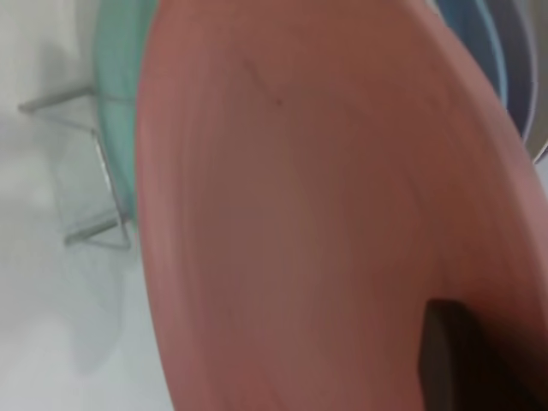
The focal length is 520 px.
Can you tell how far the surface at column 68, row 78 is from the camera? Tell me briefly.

32.6 centimeters from the camera.

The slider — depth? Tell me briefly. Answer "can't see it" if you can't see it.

can't see it

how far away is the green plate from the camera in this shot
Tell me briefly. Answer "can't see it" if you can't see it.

The depth is 30.3 centimeters.

